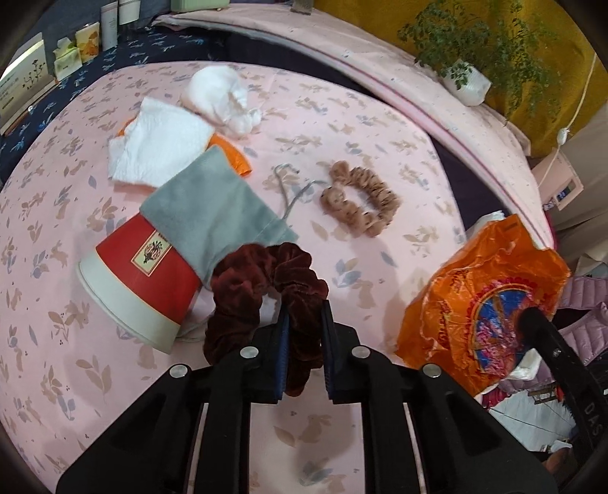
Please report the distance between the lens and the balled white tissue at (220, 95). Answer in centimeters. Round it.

19 centimeters

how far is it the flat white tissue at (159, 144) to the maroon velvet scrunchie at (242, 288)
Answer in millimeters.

123 millimeters

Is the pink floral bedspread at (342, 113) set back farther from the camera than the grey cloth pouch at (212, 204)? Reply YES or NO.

YES

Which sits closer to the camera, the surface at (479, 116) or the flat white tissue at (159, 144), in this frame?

The flat white tissue at (159, 144)

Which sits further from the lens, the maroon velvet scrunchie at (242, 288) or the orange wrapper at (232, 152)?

The orange wrapper

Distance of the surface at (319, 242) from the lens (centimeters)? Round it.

18 centimeters

